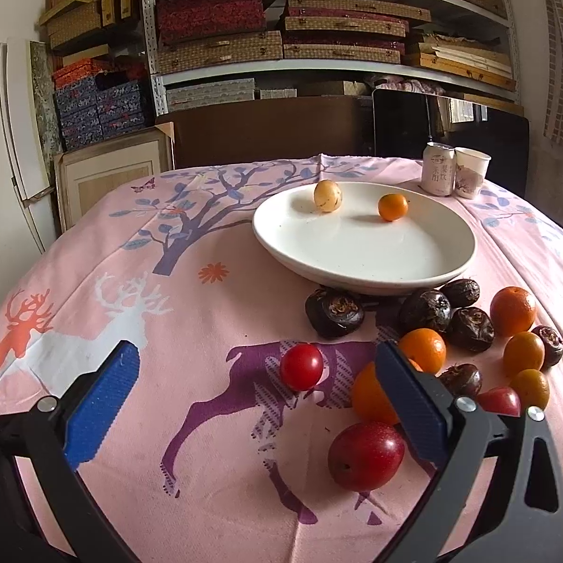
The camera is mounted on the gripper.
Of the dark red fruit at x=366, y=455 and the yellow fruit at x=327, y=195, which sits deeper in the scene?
the yellow fruit
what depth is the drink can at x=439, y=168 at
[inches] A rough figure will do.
16in
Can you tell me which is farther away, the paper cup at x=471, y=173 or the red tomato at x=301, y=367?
the paper cup
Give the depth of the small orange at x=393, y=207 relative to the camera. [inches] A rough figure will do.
13in
